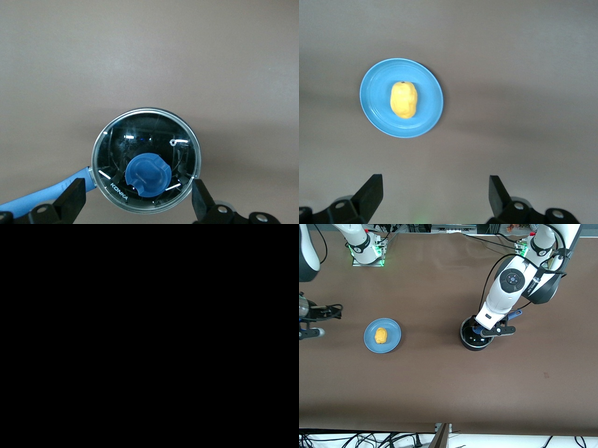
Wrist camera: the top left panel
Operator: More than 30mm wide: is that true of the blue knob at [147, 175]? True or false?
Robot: True.
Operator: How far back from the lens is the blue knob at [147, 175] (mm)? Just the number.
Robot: 243
